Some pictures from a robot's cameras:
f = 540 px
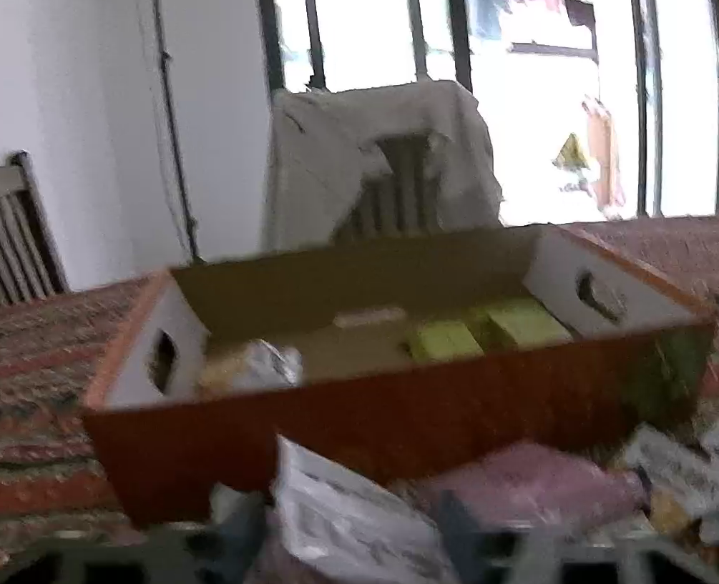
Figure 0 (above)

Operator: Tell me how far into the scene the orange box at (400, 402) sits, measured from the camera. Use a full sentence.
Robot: The camera sees the orange box at (400, 402) at a depth of 0.227 meters.
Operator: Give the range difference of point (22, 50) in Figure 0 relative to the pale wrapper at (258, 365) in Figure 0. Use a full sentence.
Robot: With the pale wrapper at (258, 365) in Figure 0 set to zero depth, point (22, 50) in Figure 0 sits at 0.762 meters.
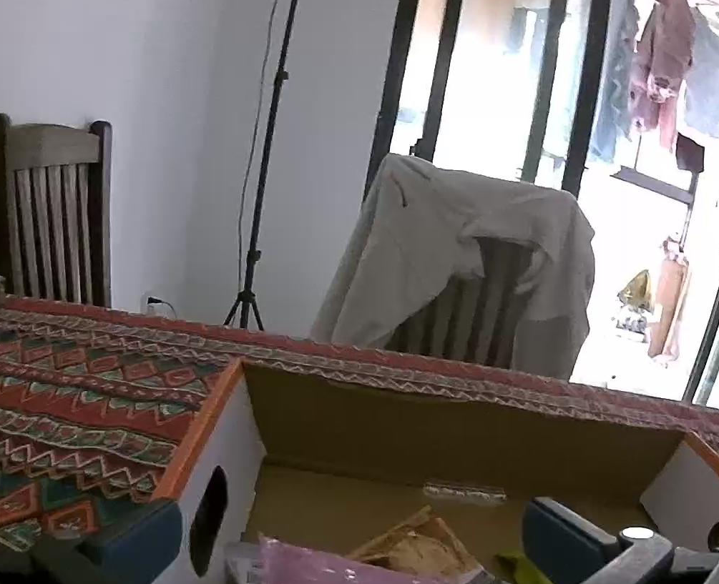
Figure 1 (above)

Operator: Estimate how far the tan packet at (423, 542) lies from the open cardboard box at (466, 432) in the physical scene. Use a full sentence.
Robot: The open cardboard box at (466, 432) and the tan packet at (423, 542) are 0.105 meters apart.
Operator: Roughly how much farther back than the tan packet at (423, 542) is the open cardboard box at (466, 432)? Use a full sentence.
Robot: Relative to the camera, the open cardboard box at (466, 432) is deeper than the tan packet at (423, 542) by 0.093 meters.
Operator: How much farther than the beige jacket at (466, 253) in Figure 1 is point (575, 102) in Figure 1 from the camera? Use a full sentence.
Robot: Behind the beige jacket at (466, 253) in Figure 1, at a greater camera distance, sits point (575, 102) in Figure 1, by 0.747 meters.
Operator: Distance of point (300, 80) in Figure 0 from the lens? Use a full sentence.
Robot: The camera is separated from point (300, 80) in Figure 0 by 1.940 meters.
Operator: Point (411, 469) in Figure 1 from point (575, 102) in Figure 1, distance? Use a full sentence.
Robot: Point (575, 102) in Figure 1 lies at a distance from point (411, 469) in Figure 1 of about 1.911 meters.
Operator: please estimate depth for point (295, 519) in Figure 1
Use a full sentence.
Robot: Seen from the camera, point (295, 519) in Figure 1 lies at a depth of 0.284 meters.
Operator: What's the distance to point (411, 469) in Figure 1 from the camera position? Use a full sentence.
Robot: Relative to the camera, point (411, 469) in Figure 1 sits at a depth of 0.335 meters.
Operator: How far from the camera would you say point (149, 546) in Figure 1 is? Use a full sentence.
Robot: Along the camera's viewing axis, point (149, 546) in Figure 1 is 0.102 meters out.
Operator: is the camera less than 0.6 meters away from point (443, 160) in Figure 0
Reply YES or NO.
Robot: NO
